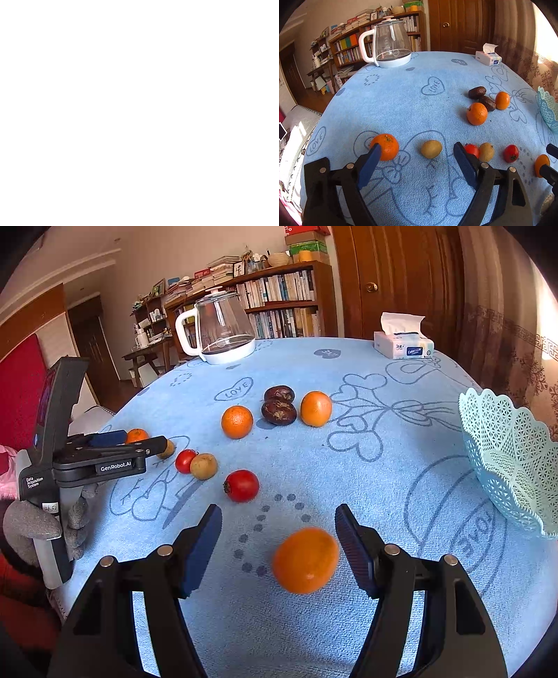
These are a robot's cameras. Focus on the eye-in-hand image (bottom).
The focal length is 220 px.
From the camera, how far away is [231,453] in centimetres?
23.8

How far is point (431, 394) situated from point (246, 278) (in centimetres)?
145.0

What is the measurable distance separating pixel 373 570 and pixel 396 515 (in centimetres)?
10.6

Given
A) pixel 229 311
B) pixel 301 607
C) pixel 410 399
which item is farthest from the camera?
pixel 229 311

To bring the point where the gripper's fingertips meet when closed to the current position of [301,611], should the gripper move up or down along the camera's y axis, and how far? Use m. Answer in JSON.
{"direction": "down", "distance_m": 0.063}

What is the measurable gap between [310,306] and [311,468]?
126.3cm

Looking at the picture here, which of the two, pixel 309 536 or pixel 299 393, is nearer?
pixel 309 536

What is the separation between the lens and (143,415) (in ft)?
1.177

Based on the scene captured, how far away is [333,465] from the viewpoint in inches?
7.94

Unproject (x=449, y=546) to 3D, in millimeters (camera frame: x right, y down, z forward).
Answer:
(133, 72, 114)

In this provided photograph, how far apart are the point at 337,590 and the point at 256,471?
134 mm

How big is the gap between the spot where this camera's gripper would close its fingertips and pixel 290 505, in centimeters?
4.8

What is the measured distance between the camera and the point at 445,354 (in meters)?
0.908

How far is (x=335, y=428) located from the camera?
24.3cm

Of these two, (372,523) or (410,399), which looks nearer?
(372,523)

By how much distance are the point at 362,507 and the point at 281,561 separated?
85 mm

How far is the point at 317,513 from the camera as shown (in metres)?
0.166

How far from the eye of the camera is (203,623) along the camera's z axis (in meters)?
0.105

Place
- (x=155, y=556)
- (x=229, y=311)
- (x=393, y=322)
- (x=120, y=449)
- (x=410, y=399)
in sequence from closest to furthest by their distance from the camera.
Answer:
(x=155, y=556) → (x=120, y=449) → (x=410, y=399) → (x=393, y=322) → (x=229, y=311)

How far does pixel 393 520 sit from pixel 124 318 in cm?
443.9

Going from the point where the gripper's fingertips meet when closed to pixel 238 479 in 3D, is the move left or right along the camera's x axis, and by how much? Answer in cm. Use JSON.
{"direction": "left", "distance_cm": 3.3}

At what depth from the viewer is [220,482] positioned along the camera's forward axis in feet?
0.677

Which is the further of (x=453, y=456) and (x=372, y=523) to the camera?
(x=453, y=456)

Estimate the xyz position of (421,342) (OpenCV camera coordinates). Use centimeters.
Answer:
(32.6, -25.3, 35.5)

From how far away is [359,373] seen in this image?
0.340 meters

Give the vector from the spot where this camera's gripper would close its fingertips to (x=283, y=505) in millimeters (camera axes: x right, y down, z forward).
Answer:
(5, 8, 48)

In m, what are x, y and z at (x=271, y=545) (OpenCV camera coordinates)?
(-0.004, 0.068, 0.148)
